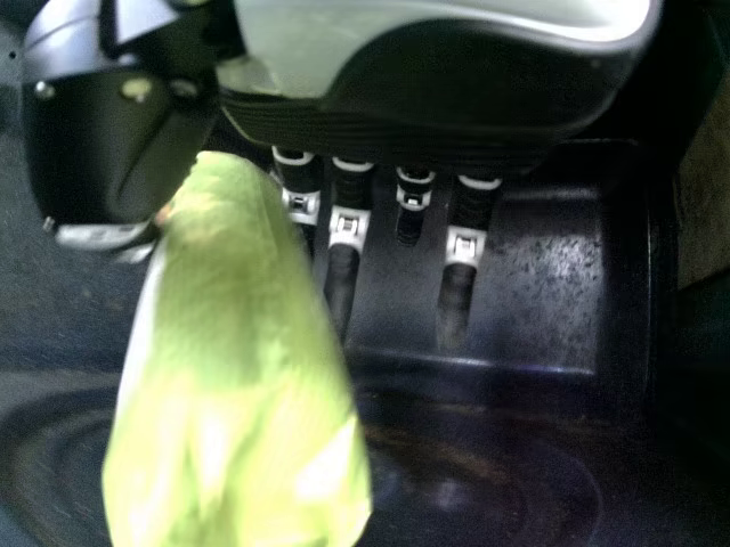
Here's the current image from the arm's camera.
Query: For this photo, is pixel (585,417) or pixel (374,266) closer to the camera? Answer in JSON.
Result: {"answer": "pixel (585,417)"}
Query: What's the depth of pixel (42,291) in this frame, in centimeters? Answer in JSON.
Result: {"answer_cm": 17.9}
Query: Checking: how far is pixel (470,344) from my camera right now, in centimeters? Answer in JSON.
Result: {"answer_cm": 28.5}
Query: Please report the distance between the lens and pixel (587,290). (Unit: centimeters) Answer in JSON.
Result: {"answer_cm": 25.5}
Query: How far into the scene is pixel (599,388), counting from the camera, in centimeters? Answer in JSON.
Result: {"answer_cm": 23.0}
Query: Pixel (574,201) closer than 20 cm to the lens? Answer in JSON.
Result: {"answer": false}
